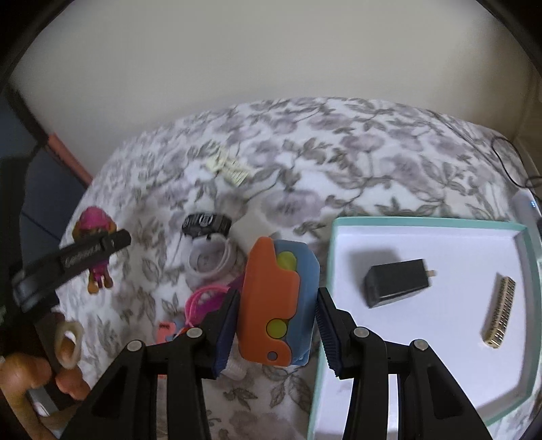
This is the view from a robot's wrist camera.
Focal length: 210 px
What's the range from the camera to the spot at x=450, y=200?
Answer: 7.7 inches
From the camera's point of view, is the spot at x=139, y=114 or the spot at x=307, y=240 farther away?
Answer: The spot at x=139, y=114
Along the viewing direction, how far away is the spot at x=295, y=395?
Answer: 6.1 inches
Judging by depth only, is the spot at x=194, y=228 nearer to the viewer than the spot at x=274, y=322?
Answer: No
